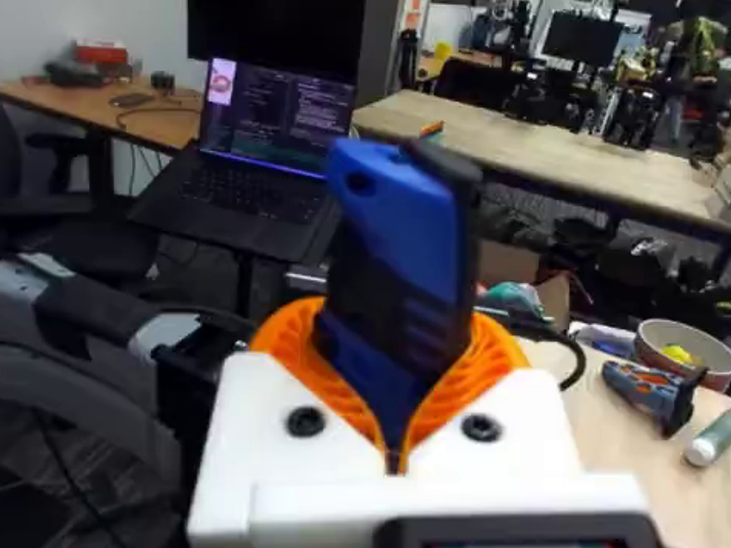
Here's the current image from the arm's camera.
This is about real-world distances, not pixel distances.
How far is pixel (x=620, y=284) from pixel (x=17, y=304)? approx. 2353 millimetres
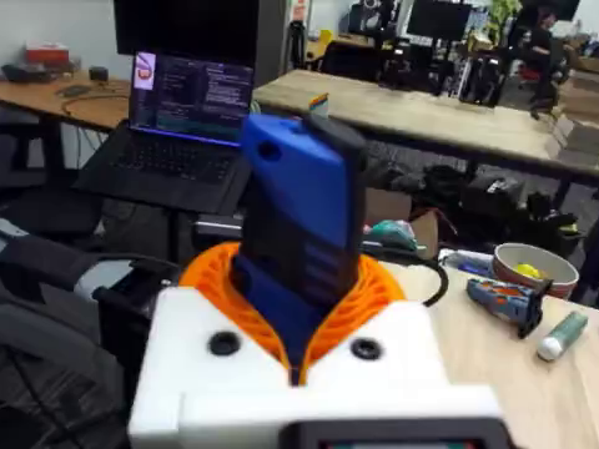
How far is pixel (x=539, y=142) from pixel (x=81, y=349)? approx. 2136 millimetres
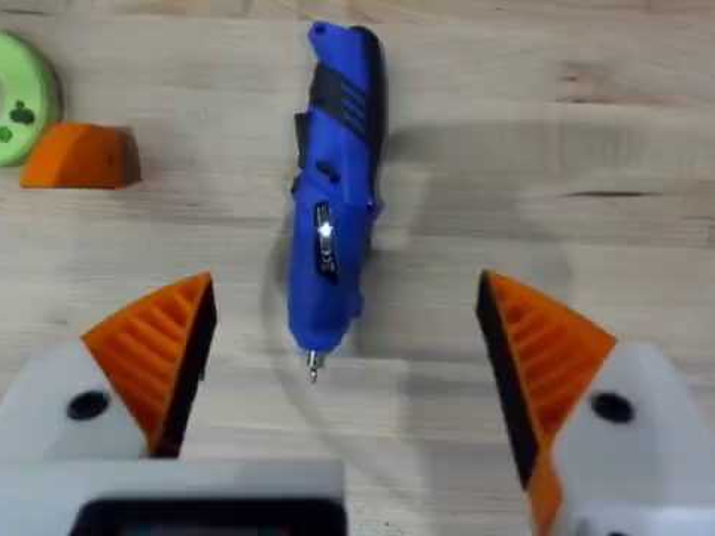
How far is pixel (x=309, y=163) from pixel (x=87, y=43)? approx. 175 millimetres
